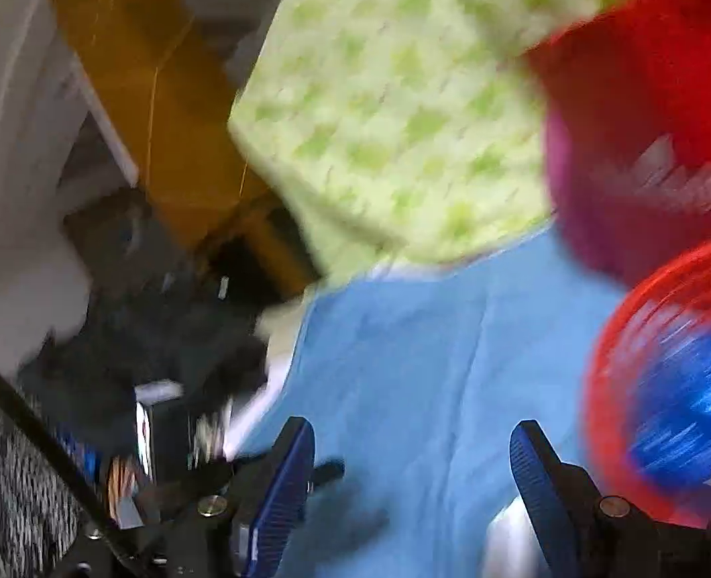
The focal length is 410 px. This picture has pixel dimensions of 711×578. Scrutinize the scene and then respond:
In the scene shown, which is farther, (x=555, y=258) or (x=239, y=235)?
(x=239, y=235)

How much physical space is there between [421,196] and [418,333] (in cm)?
51.8

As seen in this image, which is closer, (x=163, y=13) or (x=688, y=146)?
(x=688, y=146)

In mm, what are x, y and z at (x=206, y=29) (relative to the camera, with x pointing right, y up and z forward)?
(-1462, 2416, 3128)

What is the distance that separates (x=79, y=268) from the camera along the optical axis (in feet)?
12.691

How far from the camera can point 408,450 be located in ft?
1.543

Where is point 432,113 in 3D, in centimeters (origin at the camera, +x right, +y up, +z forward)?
(20.7, 50.5, 108.9)

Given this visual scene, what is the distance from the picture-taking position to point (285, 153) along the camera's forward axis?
129.7cm

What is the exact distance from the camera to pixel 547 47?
29.2 cm

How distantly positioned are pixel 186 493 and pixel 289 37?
1.369 metres

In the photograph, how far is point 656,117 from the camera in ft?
0.747

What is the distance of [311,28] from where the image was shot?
1134 millimetres

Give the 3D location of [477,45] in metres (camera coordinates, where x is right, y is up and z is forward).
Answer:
(0.308, 0.668, 0.944)

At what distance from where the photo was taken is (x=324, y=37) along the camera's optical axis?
1.129 m

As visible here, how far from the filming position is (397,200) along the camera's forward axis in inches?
45.10

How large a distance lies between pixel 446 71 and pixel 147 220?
4362mm

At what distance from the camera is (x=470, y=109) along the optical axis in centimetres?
103.5

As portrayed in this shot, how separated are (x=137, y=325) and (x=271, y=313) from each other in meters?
0.512

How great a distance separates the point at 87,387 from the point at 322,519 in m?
0.745

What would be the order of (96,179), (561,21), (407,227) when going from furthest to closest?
(96,179)
(407,227)
(561,21)

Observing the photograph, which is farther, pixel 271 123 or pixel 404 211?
pixel 271 123

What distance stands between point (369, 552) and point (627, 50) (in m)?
0.497

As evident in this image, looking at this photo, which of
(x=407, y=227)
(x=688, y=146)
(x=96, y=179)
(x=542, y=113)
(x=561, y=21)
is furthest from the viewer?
(x=96, y=179)
